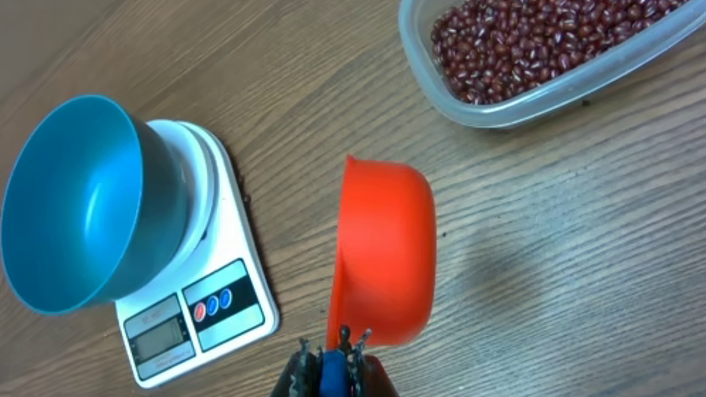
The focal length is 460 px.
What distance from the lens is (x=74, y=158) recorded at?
15.82 inches

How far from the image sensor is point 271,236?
1.245ft

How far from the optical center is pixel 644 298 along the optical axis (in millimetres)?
260

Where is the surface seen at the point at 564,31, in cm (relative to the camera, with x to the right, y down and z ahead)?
(12.1, -9.5, 26.5)

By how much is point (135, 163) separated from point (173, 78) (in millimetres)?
113

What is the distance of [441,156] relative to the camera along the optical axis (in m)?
0.33

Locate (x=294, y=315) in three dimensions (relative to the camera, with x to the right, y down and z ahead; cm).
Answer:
(-4.6, 9.1, 35.5)

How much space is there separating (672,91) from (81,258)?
46.5cm

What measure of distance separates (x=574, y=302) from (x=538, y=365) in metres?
0.04

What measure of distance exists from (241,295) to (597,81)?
27.9 centimetres

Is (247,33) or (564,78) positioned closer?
(564,78)

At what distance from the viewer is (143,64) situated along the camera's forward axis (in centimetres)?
50.0

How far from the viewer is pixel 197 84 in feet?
1.50

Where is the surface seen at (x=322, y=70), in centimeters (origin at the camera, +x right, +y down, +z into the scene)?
(-2.6, -10.8, 39.2)

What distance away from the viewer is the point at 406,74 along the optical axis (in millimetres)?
356

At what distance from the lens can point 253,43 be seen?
0.43 metres

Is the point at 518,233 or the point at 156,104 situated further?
the point at 156,104

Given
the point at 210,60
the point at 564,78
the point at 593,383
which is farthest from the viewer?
the point at 210,60

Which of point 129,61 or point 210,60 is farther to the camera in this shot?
point 129,61

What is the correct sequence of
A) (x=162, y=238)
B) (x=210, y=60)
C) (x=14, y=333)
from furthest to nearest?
1. (x=14, y=333)
2. (x=210, y=60)
3. (x=162, y=238)

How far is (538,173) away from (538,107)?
0.07 m

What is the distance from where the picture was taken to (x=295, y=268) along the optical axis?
363 millimetres

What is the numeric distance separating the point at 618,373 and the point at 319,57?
31.5 cm
